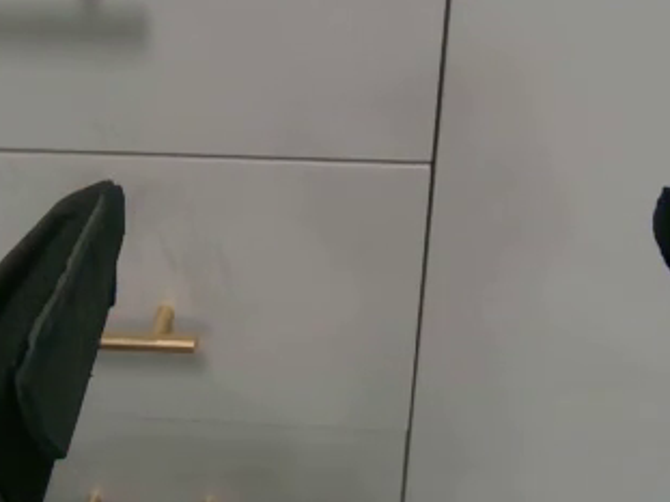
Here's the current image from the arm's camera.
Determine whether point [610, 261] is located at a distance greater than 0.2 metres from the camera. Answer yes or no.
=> Yes.
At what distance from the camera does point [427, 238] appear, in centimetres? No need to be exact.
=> It's roughly 39 centimetres from the lens.
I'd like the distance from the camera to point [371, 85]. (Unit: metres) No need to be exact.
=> 0.33 metres, roughly.
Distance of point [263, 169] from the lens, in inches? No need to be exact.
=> Approximately 14 inches.
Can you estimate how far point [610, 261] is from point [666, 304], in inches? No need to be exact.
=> That's roughly 2 inches.
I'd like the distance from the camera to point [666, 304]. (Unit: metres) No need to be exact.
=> About 0.42 metres from the camera.
